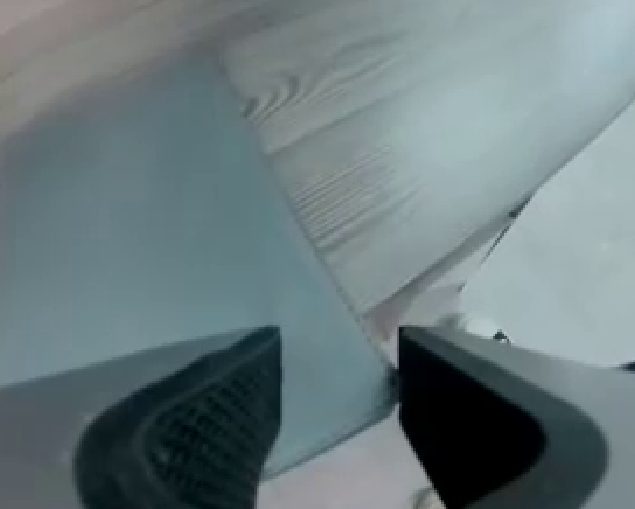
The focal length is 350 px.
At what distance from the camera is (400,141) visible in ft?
0.550

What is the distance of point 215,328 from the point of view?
135 mm

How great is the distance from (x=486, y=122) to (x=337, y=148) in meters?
0.084

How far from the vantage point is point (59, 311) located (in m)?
0.143

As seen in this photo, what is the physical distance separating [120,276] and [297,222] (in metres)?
0.081

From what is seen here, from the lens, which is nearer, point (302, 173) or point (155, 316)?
point (155, 316)

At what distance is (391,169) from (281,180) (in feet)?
0.175

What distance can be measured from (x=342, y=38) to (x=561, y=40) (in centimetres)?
16.5

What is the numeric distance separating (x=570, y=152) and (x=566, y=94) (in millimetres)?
49

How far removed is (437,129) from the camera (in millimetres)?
168

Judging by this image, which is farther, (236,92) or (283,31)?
(283,31)

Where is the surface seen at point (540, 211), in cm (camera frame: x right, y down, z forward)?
(65.4, -10.1, 92.1)

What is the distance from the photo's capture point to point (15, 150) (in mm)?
192

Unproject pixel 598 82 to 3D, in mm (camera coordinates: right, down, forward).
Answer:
(187, -103, 171)

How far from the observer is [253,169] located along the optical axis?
16.2 cm

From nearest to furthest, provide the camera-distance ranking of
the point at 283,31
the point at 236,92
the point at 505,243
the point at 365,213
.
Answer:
the point at 365,213 → the point at 236,92 → the point at 283,31 → the point at 505,243

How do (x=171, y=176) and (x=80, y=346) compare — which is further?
(x=171, y=176)

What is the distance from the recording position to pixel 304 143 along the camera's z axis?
0.566ft

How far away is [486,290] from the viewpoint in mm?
861

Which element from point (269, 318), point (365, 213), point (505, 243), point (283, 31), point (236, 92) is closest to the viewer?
point (269, 318)

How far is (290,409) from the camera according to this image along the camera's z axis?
0.121 m

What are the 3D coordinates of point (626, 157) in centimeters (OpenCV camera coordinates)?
(108.8, -27.9, 94.6)

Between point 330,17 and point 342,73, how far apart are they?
69 mm
